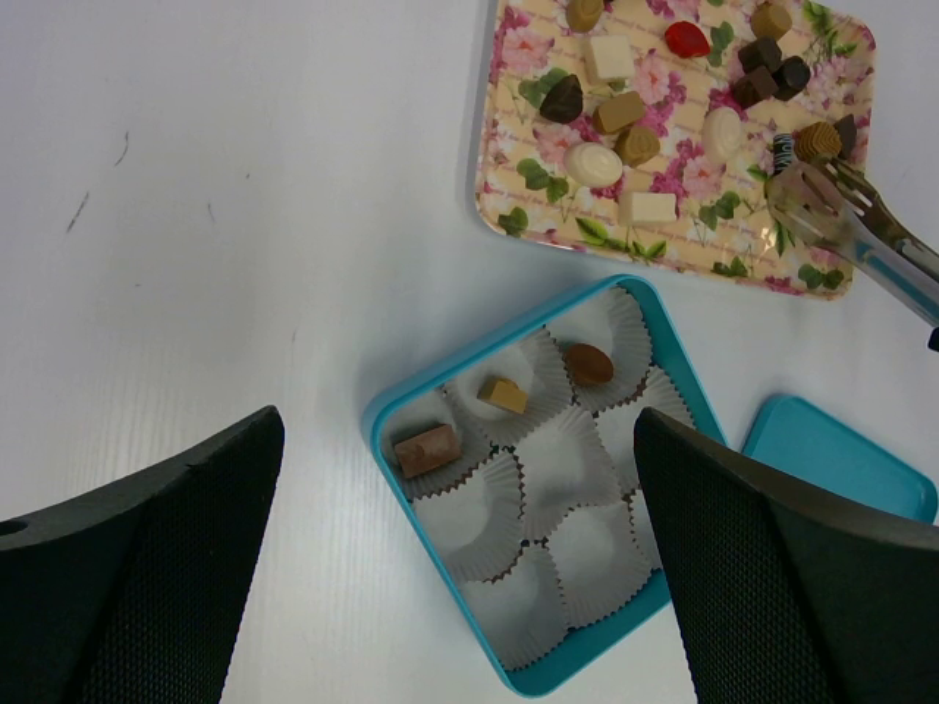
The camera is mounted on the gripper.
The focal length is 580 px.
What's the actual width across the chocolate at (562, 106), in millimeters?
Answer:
I'd estimate 27mm.
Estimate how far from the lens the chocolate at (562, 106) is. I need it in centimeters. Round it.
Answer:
35cm.
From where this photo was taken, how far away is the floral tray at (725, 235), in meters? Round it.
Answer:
About 0.40m from the camera.
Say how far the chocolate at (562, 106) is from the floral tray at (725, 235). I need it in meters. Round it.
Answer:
It comes to 0.15m.
